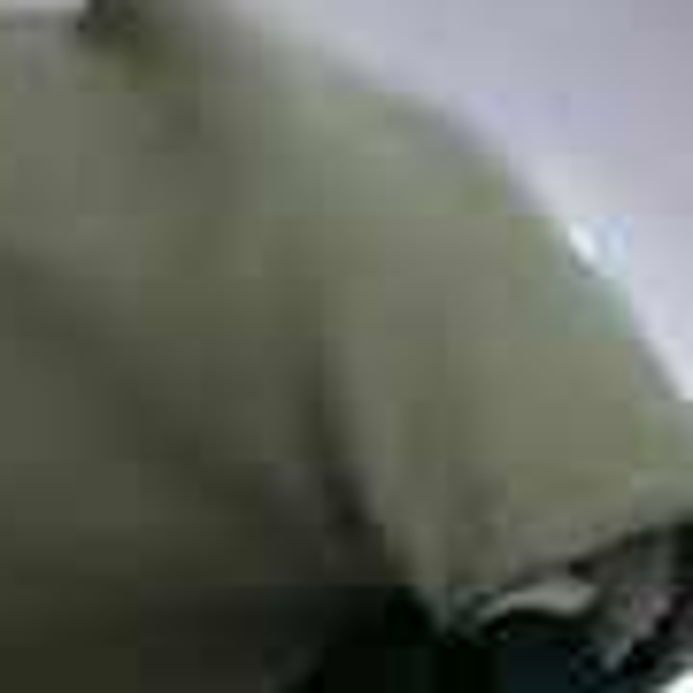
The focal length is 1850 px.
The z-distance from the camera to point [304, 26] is 48.5 cm.
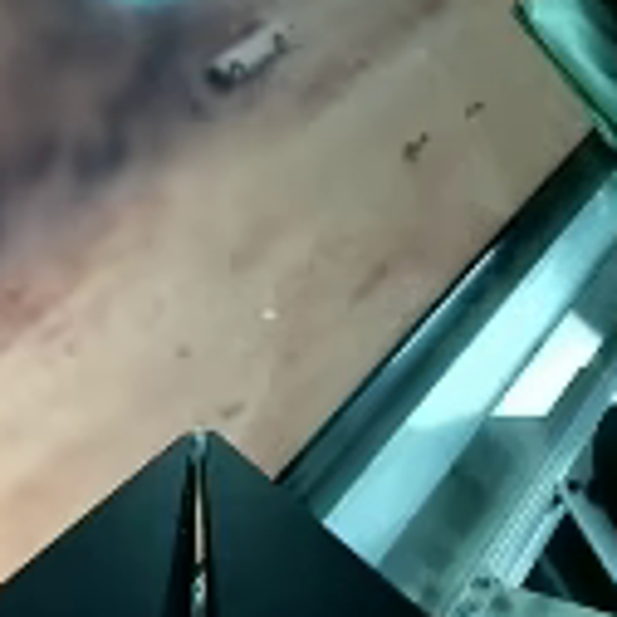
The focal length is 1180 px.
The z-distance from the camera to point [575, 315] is 83.8 cm.
